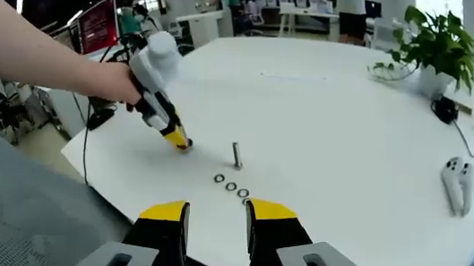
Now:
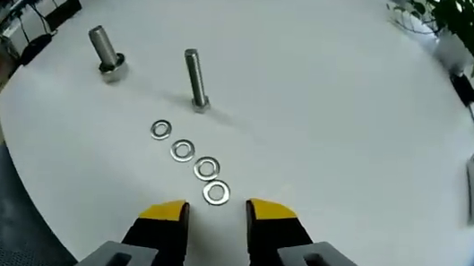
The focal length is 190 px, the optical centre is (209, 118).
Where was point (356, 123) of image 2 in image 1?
[321, 166]
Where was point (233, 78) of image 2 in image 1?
[253, 152]
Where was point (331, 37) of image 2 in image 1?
[314, 115]
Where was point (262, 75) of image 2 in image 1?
[268, 149]
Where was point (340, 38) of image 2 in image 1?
[321, 113]
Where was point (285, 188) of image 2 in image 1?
[279, 199]
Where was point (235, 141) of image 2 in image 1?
[255, 181]
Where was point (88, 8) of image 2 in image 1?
hidden
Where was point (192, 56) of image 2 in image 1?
[235, 145]
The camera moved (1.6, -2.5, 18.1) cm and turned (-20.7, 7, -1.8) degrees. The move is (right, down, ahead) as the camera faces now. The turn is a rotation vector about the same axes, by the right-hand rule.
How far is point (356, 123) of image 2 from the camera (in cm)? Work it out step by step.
In image 1: (321, 166)
Lens distortion: too large to triangulate
Depth by eye ≈ 14.9 cm
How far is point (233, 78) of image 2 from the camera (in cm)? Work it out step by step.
In image 1: (253, 152)
Lens distortion: small
Without the rotation = (253, 152) rotated by (20.7, -7, 1.8) degrees = (229, 84)
Disparity in y = 84 − 78 = 6 px, too small to triangulate
Depth by eye ≈ 19.0 cm
